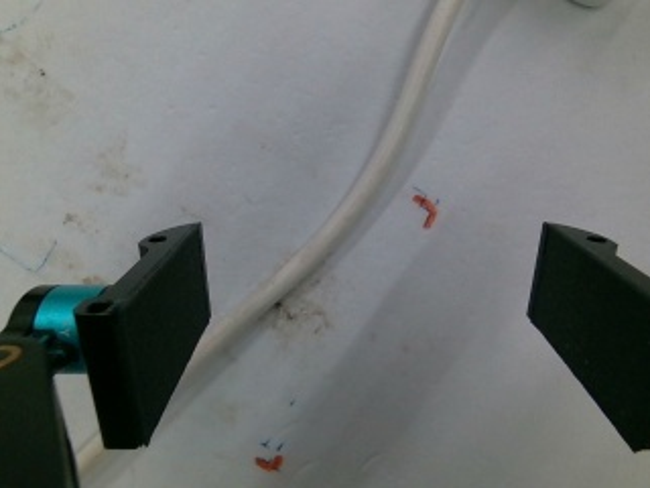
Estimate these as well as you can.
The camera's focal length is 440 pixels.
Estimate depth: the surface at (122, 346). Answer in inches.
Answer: about 2.7in
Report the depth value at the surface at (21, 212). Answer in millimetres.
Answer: about 155mm
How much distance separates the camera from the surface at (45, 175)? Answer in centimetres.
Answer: about 15.4cm
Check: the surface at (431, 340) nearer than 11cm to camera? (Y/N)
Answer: N
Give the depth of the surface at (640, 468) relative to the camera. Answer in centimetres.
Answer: about 13.7cm
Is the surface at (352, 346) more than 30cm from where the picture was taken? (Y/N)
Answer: N
